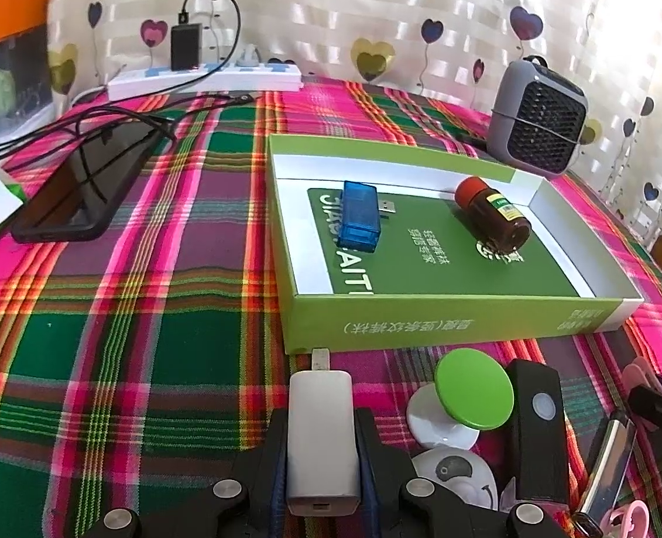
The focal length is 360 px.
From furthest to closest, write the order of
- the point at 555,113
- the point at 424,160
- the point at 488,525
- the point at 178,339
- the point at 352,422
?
the point at 555,113 > the point at 424,160 > the point at 178,339 > the point at 352,422 > the point at 488,525

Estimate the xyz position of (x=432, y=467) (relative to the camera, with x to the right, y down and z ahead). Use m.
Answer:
(0.035, 0.064, 0.103)

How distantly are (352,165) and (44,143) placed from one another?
30.7cm

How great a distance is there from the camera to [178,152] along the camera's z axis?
0.261 metres

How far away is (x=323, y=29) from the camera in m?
0.464

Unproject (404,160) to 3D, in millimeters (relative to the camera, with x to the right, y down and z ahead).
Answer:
(53, -80, 251)

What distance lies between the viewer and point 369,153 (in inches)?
9.59

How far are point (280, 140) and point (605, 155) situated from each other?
30.64 inches

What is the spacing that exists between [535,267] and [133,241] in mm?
259

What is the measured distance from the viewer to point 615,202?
765mm

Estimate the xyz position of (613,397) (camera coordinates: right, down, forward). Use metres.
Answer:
(0.173, 0.069, 0.159)

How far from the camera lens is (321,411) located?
95mm

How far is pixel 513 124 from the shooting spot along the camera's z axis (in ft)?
1.093

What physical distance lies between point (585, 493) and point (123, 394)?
20.5cm

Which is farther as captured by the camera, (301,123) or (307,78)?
(307,78)

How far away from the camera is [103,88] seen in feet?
1.273

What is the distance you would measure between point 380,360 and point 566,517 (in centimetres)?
11.5

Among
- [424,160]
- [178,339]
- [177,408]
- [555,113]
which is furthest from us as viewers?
[555,113]

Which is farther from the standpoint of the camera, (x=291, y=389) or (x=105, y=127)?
(x=105, y=127)

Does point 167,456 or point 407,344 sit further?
point 407,344

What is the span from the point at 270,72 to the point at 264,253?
333mm

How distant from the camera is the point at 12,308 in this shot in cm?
13.3

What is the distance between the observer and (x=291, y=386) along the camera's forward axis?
0.340 feet
